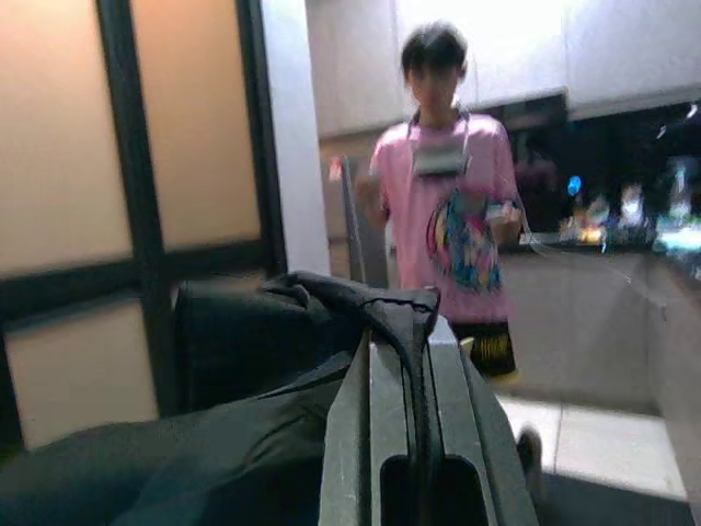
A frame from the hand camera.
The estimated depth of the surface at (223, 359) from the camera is 12.6 centimeters.
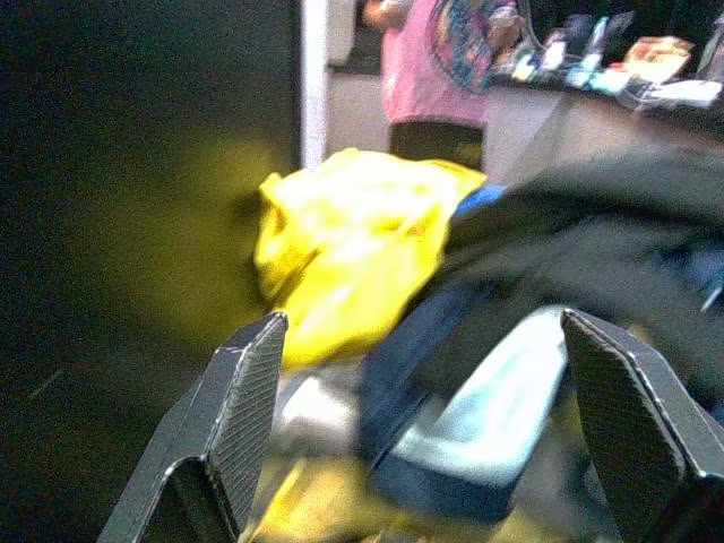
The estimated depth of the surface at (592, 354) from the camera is 9.5 centimeters.
